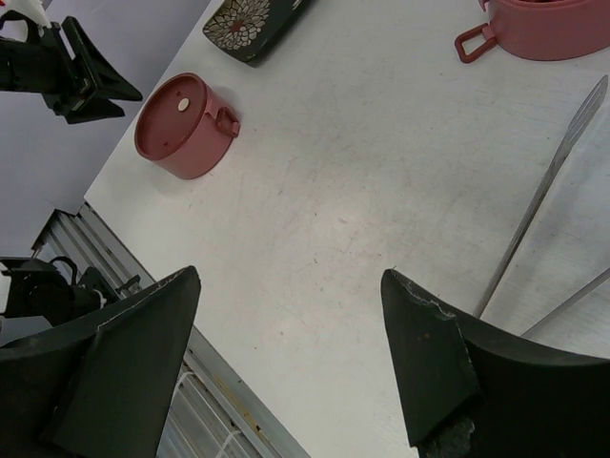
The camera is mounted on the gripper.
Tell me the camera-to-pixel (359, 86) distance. 0.472 metres
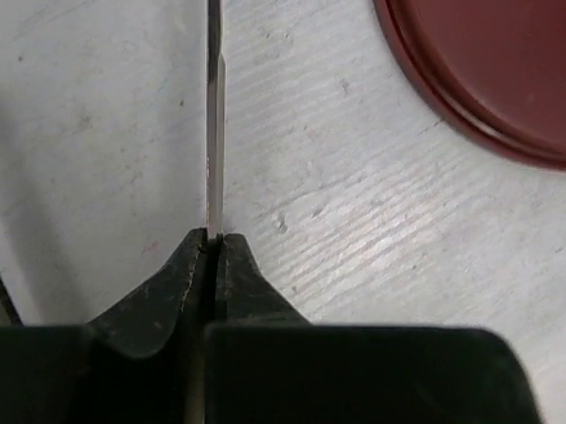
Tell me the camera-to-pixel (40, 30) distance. 0.140 metres
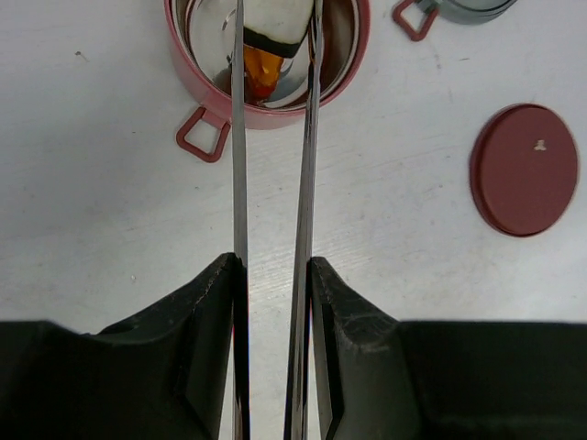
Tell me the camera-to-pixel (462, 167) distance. 0.371 metres
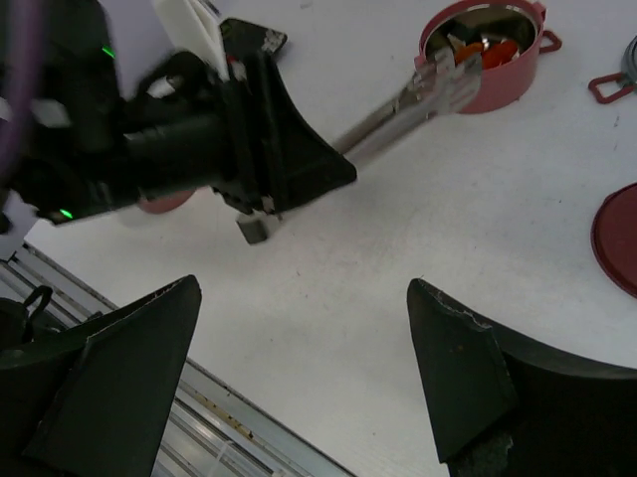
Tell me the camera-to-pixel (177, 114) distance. 0.221 metres
